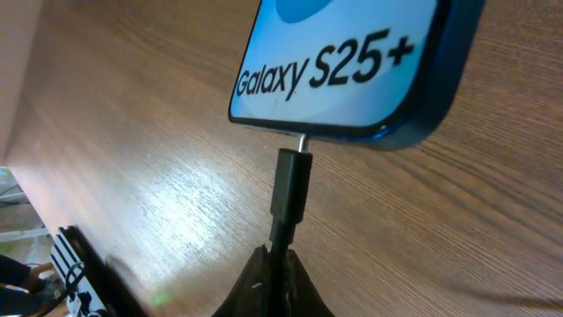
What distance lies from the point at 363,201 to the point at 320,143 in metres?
0.06

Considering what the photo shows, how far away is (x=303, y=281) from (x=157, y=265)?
345mm

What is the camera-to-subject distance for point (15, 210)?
2.00 metres

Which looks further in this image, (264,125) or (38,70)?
(38,70)

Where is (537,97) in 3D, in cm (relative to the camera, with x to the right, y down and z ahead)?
(16.7, -3.9, 18.2)

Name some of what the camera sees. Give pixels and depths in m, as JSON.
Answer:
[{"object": "slippery-looking phone", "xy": [353, 53], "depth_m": 0.053}]

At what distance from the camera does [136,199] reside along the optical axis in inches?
15.22

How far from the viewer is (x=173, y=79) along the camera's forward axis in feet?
1.19

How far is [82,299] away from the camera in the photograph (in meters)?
0.38

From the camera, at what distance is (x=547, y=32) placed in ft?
0.60

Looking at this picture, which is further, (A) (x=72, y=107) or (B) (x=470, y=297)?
(A) (x=72, y=107)

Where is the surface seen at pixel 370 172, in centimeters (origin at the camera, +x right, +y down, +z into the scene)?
(7.5, 1.2, 23.2)

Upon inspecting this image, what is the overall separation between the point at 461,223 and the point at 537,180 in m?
0.05

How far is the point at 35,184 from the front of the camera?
55.6 centimetres

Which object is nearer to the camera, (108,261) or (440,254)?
(440,254)

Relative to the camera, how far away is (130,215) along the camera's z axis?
0.39 metres

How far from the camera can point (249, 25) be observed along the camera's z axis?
30.6 centimetres

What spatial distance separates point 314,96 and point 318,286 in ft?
0.75
